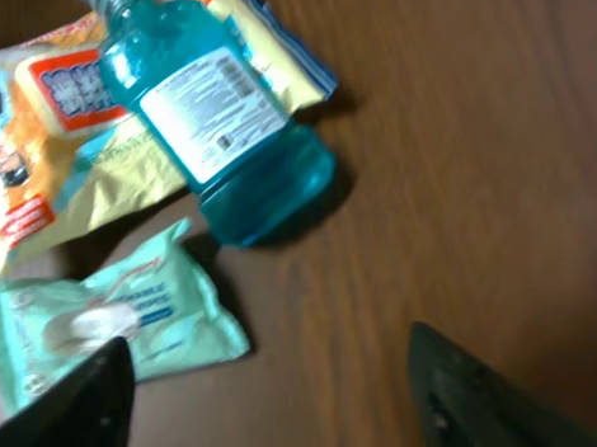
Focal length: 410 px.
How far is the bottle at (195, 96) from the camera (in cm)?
22.3
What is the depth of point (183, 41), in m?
0.22
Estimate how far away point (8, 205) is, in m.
0.20
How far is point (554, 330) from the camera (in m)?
0.22
